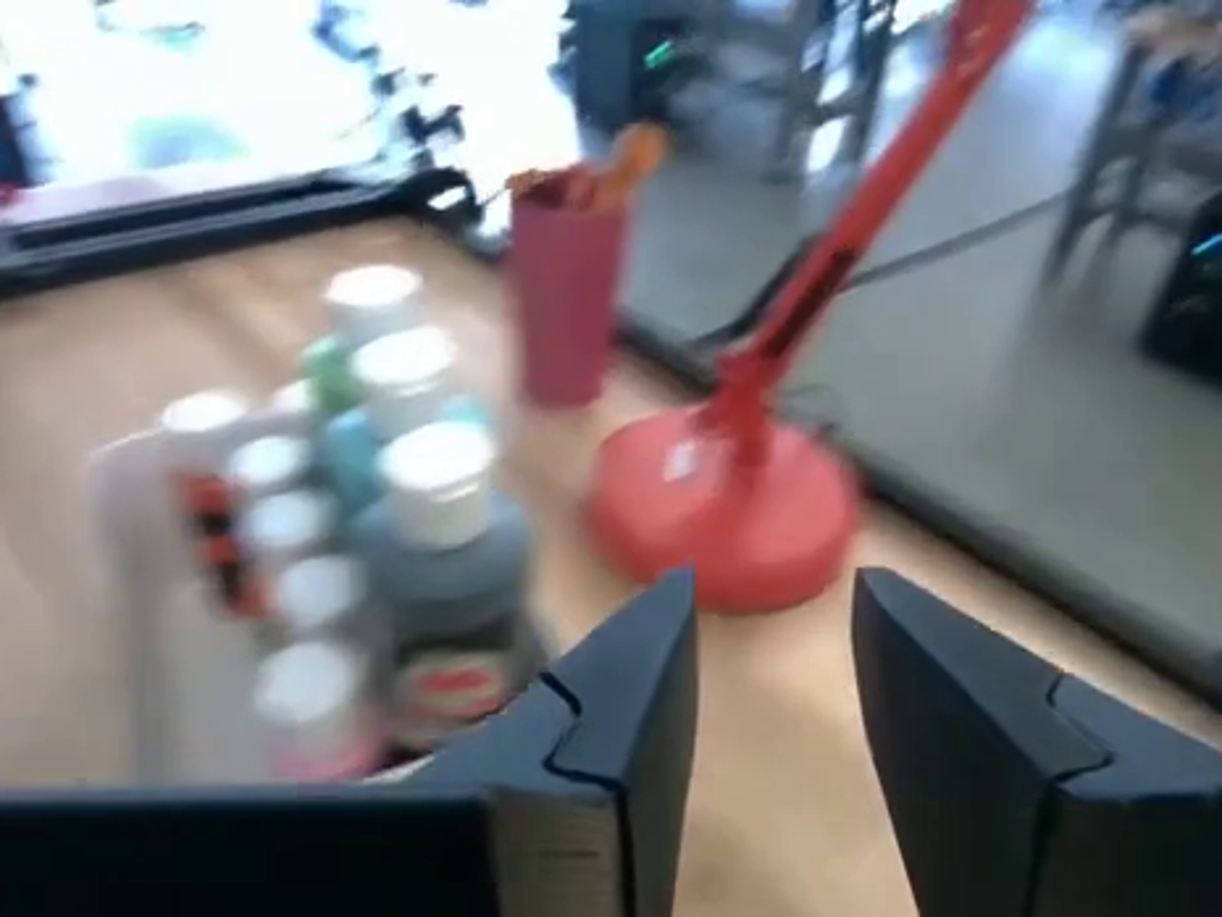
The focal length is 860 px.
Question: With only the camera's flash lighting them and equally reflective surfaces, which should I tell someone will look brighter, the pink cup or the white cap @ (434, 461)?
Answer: the white cap

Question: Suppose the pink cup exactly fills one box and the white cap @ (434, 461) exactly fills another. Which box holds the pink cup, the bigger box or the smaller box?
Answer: the bigger box

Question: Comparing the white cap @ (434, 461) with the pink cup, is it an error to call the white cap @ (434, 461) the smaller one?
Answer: no

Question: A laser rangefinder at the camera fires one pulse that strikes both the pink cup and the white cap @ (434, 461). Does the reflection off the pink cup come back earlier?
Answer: no

